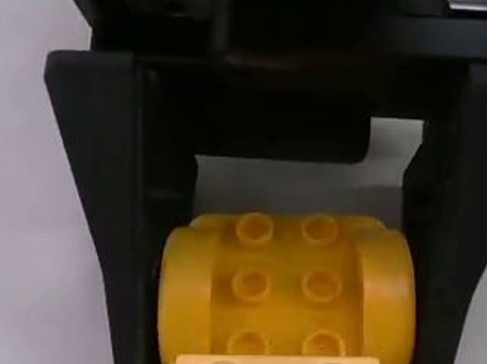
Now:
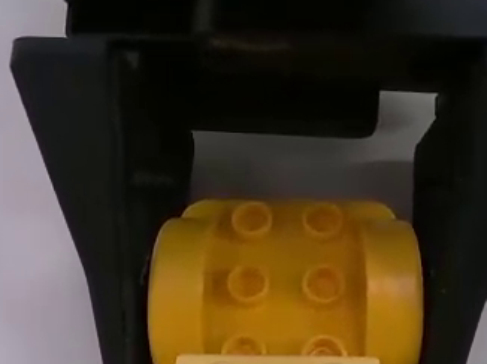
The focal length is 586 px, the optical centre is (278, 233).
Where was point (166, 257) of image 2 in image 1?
[175, 261]
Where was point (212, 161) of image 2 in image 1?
[214, 186]
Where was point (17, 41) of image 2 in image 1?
[51, 54]
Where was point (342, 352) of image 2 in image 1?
[341, 350]
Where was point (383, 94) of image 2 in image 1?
[374, 122]
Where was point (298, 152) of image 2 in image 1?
[294, 177]
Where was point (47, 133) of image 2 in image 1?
[73, 134]
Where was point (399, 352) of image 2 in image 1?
[396, 346]
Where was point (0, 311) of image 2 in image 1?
[8, 320]
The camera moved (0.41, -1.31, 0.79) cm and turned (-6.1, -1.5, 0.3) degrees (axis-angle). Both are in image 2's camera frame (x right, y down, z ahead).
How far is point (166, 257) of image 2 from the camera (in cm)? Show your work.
In image 1: (175, 261)
Lens distortion: small
With the camera's turn undone = (175, 261) rotated by (6.1, 1.5, -0.3) degrees = (191, 199)
Shift in y = 199 − 257 = -58 px
Pixels from centre = 199 − 233 = -34 px
Depth = (focal length × move down − pixels from centre × move ahead) ÷ shift = (586 × (-1.31) − (-34) × 0.79) ÷ (-58) = (-767.66 − (-26.86)) ÷ (-58) = -740.8 ÷ (-58) = 12.8 cm
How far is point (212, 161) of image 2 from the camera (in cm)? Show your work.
In image 1: (214, 186)
Lens distortion: small
With the camera's turn undone = (214, 186) rotated by (6.1, 1.5, -0.3) degrees = (228, 123)
Shift in y = 123 − 161 = -38 px
Pixels from centre = 123 − 233 = -110 px
Depth = (focal length × move down − pixels from centre × move ahead) ÷ shift = (586 × (-1.31) − (-110) × 0.79) ÷ (-38) = (-767.66 − (-86.9)) ÷ (-38) = -680.76 ÷ (-38) = 17.9 cm
